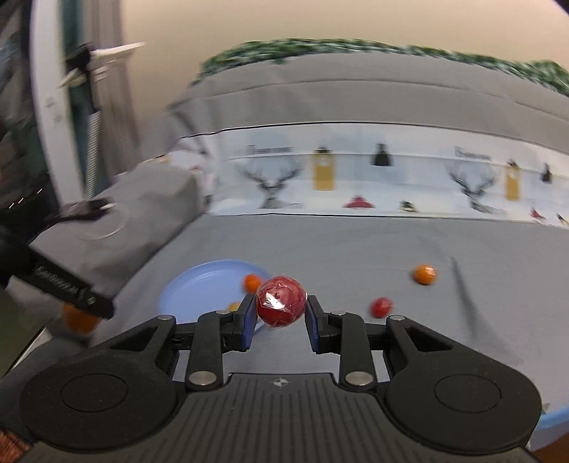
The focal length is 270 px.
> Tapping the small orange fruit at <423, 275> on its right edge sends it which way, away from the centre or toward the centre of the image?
toward the centre
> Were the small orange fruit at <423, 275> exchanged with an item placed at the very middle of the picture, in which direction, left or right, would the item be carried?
right
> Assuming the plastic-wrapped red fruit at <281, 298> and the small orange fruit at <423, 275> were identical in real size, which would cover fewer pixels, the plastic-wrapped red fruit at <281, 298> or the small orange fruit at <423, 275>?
the small orange fruit
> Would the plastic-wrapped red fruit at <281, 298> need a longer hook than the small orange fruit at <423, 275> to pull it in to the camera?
no
